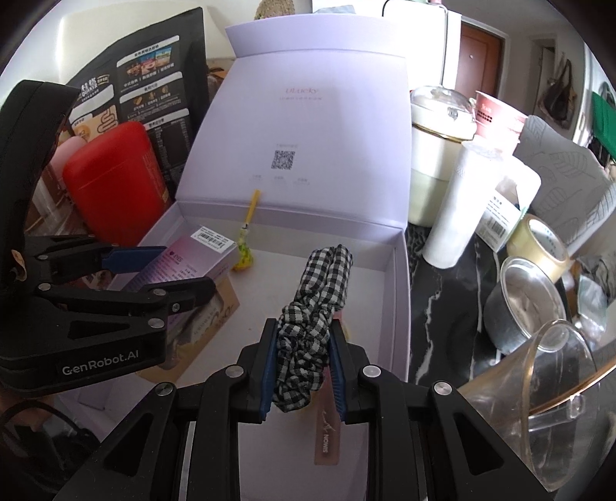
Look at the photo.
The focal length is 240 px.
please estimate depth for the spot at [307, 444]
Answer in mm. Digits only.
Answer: 126
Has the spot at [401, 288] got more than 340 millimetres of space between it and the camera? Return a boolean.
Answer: False
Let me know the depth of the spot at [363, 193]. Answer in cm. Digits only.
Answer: 18.1
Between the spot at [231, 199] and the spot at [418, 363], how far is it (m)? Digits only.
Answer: 0.212
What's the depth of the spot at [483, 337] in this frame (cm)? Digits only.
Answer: 16.8
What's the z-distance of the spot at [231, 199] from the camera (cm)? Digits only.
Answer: 20.1
